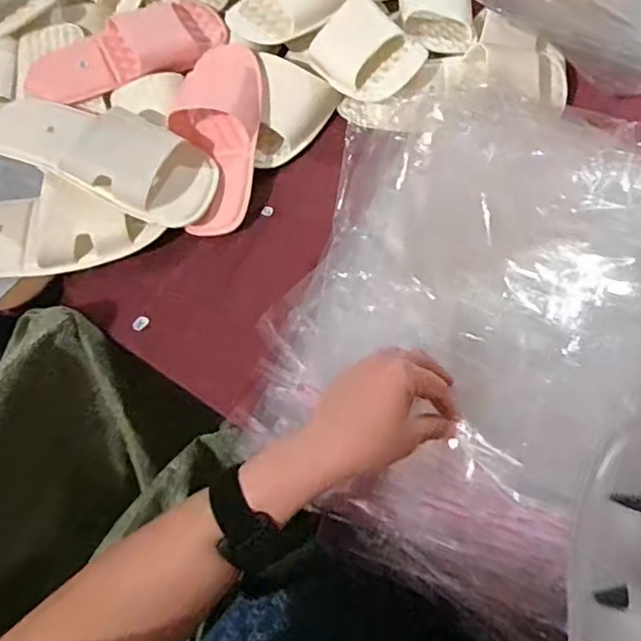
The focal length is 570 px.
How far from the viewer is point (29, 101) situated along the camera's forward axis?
2.172ft

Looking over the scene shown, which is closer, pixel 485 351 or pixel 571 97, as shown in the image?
pixel 485 351

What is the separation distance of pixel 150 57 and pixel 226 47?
0.094m

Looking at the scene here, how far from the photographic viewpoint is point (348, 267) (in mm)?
559

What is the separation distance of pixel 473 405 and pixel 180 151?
40.7cm

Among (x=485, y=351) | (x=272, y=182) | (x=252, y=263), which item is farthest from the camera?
(x=272, y=182)

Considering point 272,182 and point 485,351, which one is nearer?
point 485,351

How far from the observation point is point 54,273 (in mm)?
654

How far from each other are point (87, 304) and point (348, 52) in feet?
1.335

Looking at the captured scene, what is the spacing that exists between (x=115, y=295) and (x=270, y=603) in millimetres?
346

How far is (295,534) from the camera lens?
439 millimetres

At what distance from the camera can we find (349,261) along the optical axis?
559 mm

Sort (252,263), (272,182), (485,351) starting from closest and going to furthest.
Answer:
(485,351) < (252,263) < (272,182)

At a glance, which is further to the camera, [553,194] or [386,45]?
[386,45]

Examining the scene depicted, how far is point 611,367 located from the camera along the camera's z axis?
478 millimetres

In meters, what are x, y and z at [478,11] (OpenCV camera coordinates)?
(0.210, -0.411, 0.682)

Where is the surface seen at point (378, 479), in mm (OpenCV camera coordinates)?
(48, 122, 476)

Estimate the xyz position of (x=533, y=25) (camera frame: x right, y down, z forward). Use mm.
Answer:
(277, -383, 664)

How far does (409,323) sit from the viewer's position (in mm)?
537

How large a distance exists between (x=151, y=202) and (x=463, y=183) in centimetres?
33.2

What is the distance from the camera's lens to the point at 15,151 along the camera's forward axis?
0.645 meters

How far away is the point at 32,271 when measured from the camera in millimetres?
653

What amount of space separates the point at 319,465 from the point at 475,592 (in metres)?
0.173
